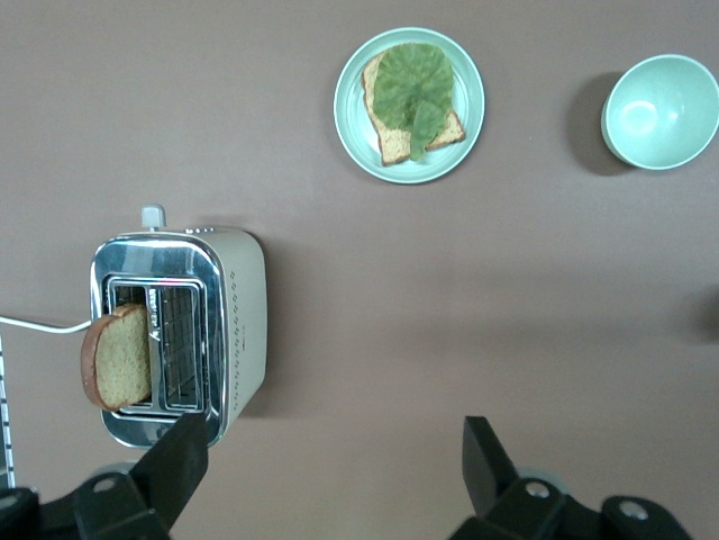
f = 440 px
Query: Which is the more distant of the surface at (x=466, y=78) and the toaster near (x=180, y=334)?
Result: surface at (x=466, y=78)
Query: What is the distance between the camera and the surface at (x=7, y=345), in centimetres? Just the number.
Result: 69
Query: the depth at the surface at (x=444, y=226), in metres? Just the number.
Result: 0.62
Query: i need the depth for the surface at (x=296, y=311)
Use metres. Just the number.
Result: 0.65
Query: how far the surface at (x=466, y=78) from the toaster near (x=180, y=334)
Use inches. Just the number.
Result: 19
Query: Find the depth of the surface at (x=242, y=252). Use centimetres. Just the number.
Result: 55
